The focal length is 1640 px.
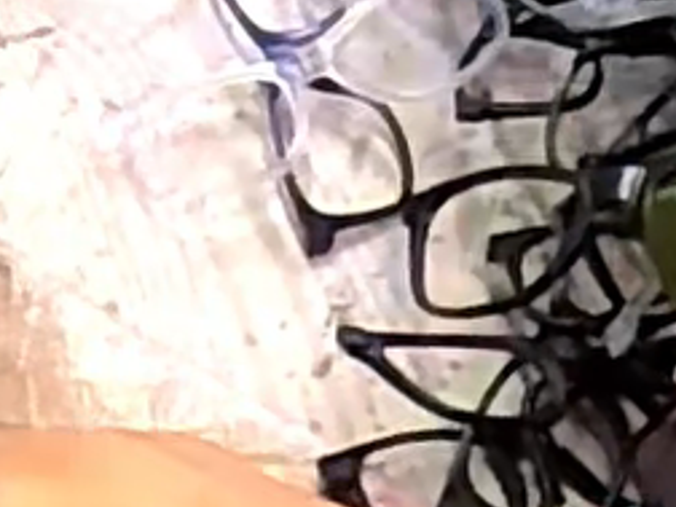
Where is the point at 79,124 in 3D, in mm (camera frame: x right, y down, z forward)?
(-87, -43, 541)

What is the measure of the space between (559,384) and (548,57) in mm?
131

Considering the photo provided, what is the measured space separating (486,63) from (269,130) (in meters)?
0.075

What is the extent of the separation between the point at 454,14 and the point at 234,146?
105 mm

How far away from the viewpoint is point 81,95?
0.549 meters

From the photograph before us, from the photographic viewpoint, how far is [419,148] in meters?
0.555

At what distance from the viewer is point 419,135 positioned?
55.4cm

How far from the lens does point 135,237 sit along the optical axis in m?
0.523

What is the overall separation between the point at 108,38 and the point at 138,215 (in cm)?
7.2

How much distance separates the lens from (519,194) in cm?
54.5

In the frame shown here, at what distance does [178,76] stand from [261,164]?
0.151 feet

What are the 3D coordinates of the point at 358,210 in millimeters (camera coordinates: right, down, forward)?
(6, -14, 537)

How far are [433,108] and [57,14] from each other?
0.134 metres

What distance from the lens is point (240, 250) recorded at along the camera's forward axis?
0.523 m

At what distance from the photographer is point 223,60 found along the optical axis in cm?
55.9

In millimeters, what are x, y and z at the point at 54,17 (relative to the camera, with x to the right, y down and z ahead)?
(-98, -82, 560)

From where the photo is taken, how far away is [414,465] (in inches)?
19.39

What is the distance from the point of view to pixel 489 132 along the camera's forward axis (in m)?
0.555
